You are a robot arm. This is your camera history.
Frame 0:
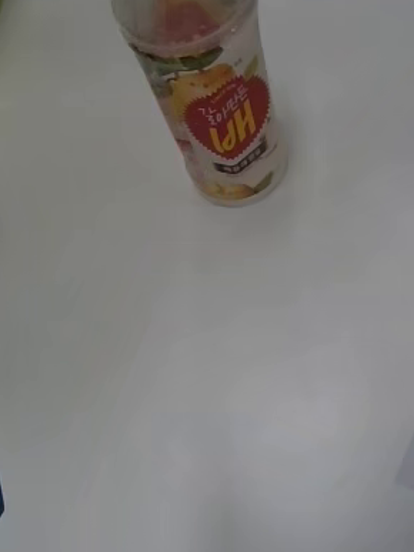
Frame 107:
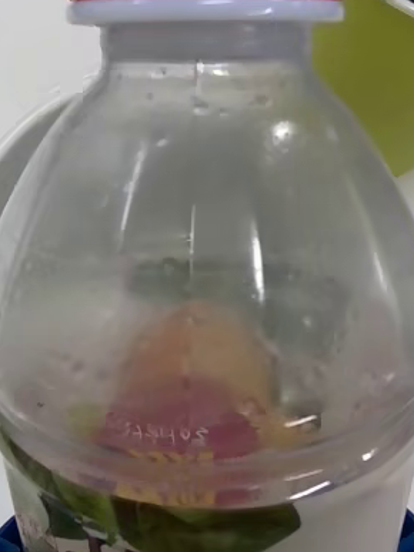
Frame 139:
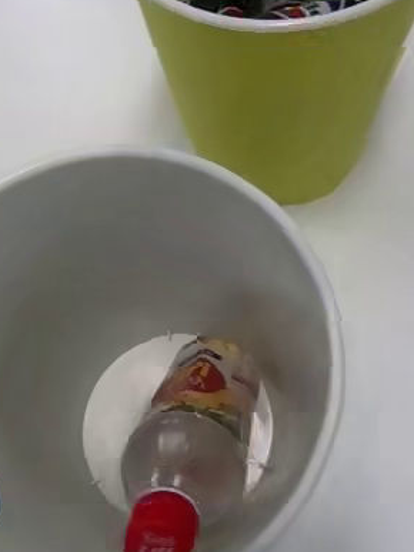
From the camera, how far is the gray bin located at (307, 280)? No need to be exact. 25 centimeters
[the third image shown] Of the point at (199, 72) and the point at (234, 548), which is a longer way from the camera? the point at (199, 72)
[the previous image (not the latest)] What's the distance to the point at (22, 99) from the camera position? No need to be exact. 52 centimeters
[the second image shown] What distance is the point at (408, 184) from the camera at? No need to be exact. 53 centimeters
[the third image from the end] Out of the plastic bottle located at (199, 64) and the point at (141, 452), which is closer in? the plastic bottle located at (199, 64)
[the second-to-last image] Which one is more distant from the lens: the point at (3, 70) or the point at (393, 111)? the point at (3, 70)
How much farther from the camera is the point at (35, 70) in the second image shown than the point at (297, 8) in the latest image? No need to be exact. 16 centimeters
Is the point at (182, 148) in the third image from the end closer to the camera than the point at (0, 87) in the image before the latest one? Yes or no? yes
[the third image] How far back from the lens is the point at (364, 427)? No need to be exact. 43 centimeters
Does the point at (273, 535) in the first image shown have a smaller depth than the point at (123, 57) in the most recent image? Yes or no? yes
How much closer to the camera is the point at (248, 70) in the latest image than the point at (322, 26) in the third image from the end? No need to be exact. 10 centimeters
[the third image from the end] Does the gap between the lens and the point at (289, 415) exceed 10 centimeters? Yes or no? yes
